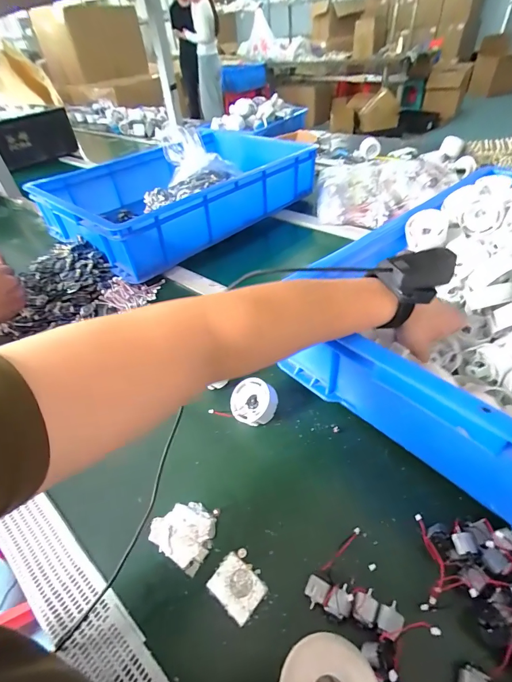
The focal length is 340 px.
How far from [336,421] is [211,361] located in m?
0.24

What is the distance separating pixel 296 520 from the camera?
1.137 feet

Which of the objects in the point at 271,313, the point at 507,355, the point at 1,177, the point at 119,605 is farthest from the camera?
the point at 1,177

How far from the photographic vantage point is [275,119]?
4.412ft

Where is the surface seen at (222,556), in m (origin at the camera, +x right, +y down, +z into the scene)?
(-0.032, 0.212, 0.330)

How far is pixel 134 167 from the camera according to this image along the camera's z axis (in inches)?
36.51

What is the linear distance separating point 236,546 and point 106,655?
0.13 metres

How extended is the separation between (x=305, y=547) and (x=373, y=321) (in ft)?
0.75

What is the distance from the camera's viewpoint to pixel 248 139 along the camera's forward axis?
40.80 inches

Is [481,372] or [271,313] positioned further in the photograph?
[481,372]

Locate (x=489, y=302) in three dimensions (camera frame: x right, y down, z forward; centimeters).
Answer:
(29.1, -4.8, 41.9)

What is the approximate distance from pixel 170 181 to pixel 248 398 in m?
0.81

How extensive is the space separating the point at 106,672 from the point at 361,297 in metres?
0.38

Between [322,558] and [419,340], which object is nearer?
[322,558]

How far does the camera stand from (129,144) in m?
1.75

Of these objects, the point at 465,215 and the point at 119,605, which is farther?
the point at 465,215

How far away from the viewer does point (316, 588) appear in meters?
0.29

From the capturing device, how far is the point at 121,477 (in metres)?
0.65

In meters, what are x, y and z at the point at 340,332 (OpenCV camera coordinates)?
(0.078, -0.008, 0.311)

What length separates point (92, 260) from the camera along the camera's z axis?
68.6 cm

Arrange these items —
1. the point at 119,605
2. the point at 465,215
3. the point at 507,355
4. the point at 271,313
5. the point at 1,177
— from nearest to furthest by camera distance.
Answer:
1. the point at 271,313
2. the point at 119,605
3. the point at 507,355
4. the point at 465,215
5. the point at 1,177

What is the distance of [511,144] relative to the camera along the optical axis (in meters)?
0.98

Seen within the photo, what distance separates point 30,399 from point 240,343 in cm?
13.3
